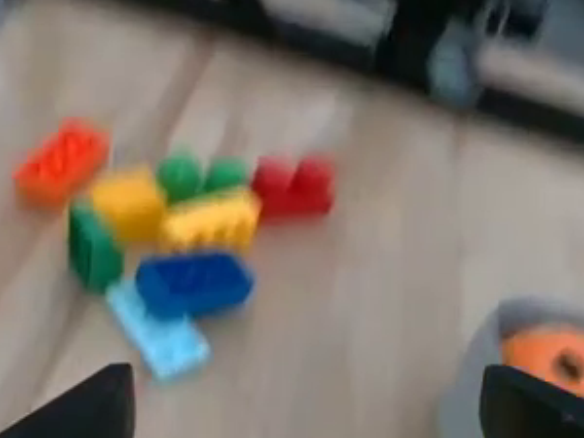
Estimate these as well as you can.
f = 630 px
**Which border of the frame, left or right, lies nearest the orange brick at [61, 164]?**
Left

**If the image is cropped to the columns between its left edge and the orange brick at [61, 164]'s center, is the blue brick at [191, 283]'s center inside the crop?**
No

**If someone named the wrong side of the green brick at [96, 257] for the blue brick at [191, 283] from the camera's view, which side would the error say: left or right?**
Left

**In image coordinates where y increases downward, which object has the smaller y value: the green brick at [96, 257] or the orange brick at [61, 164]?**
The orange brick

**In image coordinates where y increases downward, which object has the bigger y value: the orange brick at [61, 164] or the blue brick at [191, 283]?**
The blue brick

